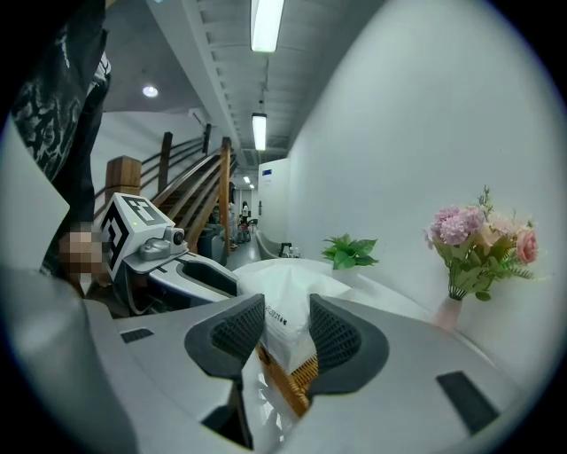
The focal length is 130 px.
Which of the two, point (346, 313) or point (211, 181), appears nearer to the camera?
point (346, 313)

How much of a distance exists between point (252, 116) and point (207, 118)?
10.552 ft

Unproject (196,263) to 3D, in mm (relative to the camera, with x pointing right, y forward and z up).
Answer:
(-122, 160, -45)

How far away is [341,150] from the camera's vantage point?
30.31 inches

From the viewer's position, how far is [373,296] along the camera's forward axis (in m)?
0.382

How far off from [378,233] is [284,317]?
0.574 metres

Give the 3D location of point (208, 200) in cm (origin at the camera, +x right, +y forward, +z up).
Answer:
(-121.4, 190.4, 46.3)

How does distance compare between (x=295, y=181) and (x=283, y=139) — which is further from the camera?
(x=283, y=139)

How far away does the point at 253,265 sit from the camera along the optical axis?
622 mm

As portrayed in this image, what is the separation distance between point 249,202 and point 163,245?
4.089 m

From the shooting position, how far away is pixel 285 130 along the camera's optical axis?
2403 millimetres

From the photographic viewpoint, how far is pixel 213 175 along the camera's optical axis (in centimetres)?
202.7

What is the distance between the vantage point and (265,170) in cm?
293.2

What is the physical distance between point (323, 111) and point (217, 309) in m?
1.495

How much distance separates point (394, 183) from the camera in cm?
41.3

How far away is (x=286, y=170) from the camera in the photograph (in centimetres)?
263.6

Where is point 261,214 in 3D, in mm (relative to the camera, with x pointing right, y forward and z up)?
(-575, 3107, 381)

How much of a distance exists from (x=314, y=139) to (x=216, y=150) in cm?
173.3

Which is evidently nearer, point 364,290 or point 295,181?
point 364,290

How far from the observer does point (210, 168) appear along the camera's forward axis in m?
1.768

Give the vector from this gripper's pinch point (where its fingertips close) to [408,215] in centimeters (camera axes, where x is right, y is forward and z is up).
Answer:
(42.5, 25.6, 10.3)

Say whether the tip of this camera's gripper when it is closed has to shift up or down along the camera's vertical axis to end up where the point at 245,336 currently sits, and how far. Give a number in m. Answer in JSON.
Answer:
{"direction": "down", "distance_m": 0.025}

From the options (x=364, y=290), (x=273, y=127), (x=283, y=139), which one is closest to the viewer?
(x=364, y=290)

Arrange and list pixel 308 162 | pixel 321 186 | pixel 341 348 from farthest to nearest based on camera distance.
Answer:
pixel 308 162 → pixel 321 186 → pixel 341 348

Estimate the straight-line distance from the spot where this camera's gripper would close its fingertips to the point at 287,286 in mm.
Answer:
13

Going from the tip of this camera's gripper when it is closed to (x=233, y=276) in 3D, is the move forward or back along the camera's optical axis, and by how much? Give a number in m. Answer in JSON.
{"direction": "forward", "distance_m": 0.069}

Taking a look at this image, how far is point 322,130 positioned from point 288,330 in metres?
1.392
